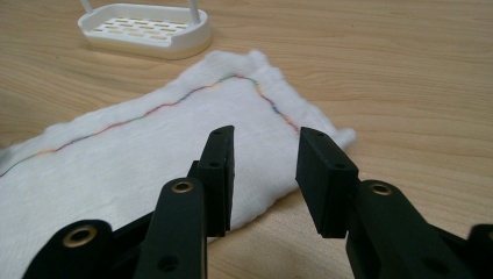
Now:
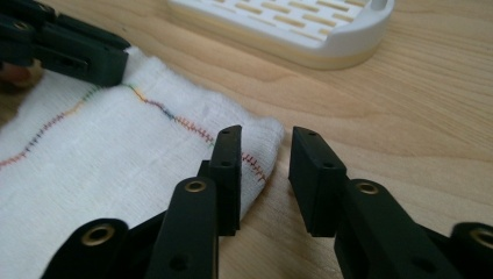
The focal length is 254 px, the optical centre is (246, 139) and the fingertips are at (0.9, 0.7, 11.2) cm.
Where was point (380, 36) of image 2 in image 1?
[206, 36]
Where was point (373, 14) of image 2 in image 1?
[196, 25]
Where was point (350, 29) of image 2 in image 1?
[184, 32]
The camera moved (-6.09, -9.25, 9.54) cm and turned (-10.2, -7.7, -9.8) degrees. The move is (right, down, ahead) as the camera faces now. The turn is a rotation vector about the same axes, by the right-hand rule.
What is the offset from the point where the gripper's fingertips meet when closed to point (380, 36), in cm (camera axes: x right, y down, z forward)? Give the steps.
Match in image 1: (206, 36)
Lens distortion: small
Corrected for the turn = (206, 36) rotated by (10.2, 7.7, 9.8) degrees = (262, -23)
Disparity in x = 262 - 380 = -118 px
Pixels from centre = 262 - 246 = 16 px
Depth = (focal length × move right - pixels from centre × move ahead) / disparity = (254 × (-6.09) - 16 × 9.54) / (-118) = (-1546.86 - 152.64) / (-118) = -1699.5 / (-118) = 14.4 cm
Right of the camera = (x - centre x) × depth / focal length = (380 - 246) × 14.4 / 254 = 7.6 cm
Down from the camera = (y - centre y) × depth / focal length = (36 - 139) × 14.4 / 254 = -5.8 cm
Offset = (right, down, depth) - fingertips = (7.6, -5.8, 14.4) - (0.9, 0.7, 11.2) = (6.7, -6.5, 3.2) cm
Would the fingertips close on that exact spot? no
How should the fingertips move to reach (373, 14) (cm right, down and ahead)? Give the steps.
Match in image 1: (196, 25)
Lens distortion: small
Corrected for the turn = (196, 25) rotated by (10.2, 7.7, 9.8) degrees = (253, -37)
Disparity in x = 253 - 373 = -120 px
Pixels from centre = 253 - 246 = 7 px
Depth = (focal length × move right - pixels from centre × move ahead) / disparity = (254 × (-6.09) - 7 × 9.54) / (-120) = (-1546.86 - 66.78) / (-120) = -1613.64 / (-120) = 13.4 cm
Right of the camera ≈ 6.8 cm
Down from the camera ≈ -6.7 cm
Offset = (right, down, depth) - fingertips = (6.8, -6.7, 13.4) - (0.9, 0.7, 11.2) = (5.9, -7.4, 2.2) cm
Would the fingertips close on that exact spot? no
